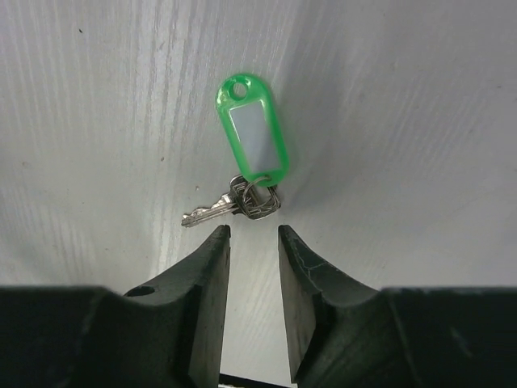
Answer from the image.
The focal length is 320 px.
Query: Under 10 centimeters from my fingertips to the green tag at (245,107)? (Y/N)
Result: Y.
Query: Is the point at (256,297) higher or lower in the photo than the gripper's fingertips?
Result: Lower.
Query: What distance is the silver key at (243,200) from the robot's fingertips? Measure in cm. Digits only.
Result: 1.5
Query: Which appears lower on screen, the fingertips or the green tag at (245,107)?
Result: The fingertips.
